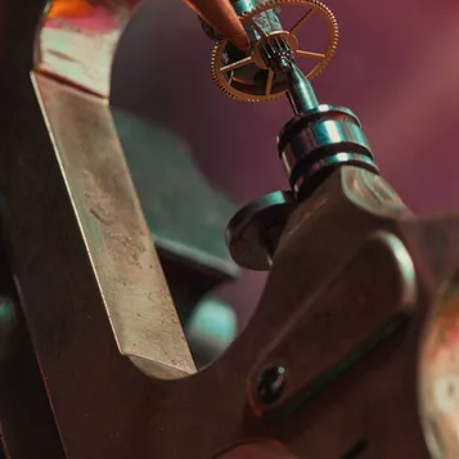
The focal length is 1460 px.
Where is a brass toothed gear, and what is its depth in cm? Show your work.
Pixel: (253, 63)
Opposite edges: (219, 86), (329, 10)
Size in the image = sqrt((329 - 219)^2 + (86 - 10)^2) = 134 px
Real size ≈ 1.2 cm
Distance from the camera = focal length * real size / size in the image = 1460 * 1.2 / 134 = 13.1 cm
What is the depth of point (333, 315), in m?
0.106
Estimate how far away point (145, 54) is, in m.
0.189
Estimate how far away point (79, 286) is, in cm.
12.8
